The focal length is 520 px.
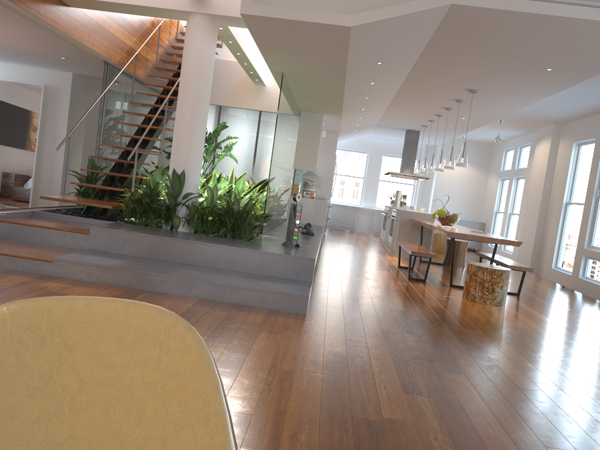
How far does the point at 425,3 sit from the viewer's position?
3.97 meters

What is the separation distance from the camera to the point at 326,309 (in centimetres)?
438

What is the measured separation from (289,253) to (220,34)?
3190mm

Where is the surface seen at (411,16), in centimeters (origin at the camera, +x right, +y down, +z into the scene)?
(87, -163, 406)

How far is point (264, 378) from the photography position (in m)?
2.64

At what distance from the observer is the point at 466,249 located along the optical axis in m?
8.88

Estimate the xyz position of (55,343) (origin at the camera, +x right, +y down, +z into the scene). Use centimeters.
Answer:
(-42, 20, 88)

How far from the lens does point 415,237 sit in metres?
9.10

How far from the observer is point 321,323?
390 cm

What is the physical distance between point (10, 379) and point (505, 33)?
4652 mm

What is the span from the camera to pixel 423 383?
2893 mm

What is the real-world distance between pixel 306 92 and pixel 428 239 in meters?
3.59

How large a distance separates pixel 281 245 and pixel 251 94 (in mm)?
4928

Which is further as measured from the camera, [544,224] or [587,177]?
[544,224]

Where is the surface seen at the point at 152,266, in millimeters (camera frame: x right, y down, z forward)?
(-1255, 351, 4409)

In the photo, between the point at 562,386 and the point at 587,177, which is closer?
the point at 562,386

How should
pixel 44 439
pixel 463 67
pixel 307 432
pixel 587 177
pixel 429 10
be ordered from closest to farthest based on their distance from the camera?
1. pixel 44 439
2. pixel 307 432
3. pixel 429 10
4. pixel 463 67
5. pixel 587 177

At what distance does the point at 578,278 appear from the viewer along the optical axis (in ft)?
25.7

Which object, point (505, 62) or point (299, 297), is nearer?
point (299, 297)

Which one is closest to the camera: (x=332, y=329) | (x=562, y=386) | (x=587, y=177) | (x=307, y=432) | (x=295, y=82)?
(x=307, y=432)

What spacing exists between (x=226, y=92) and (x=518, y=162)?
6442 mm

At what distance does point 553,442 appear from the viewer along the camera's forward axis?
235cm

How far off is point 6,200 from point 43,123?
1434 millimetres
